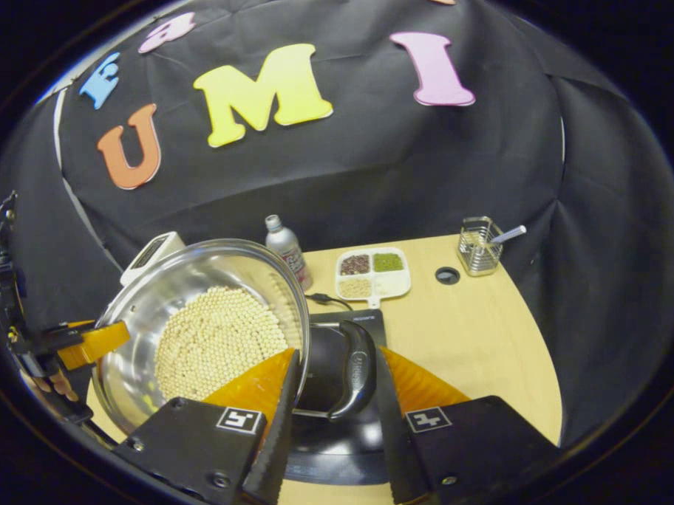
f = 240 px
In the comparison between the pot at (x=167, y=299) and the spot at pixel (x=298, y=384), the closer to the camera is the spot at pixel (x=298, y=384).
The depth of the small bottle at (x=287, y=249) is 453 millimetres.
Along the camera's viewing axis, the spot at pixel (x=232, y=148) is 552 millimetres out.
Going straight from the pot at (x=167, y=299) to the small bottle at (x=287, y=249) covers 261 millimetres.
